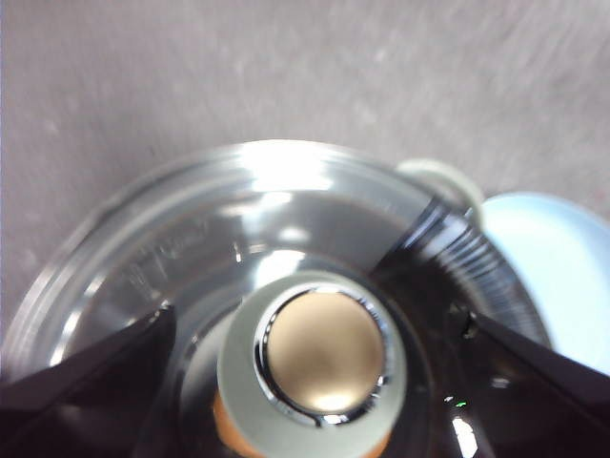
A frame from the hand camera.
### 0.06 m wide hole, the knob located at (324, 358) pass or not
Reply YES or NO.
YES

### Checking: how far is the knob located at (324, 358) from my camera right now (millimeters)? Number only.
145

